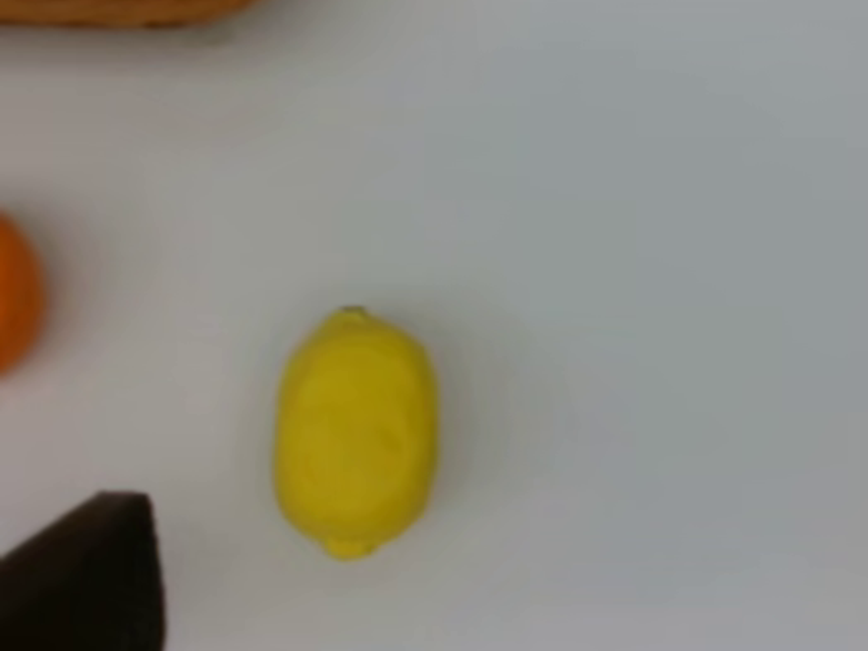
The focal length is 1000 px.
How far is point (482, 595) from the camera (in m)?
0.386
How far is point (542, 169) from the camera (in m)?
0.441
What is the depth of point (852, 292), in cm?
45.0
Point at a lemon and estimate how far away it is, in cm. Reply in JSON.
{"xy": [356, 434], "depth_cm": 33.6}
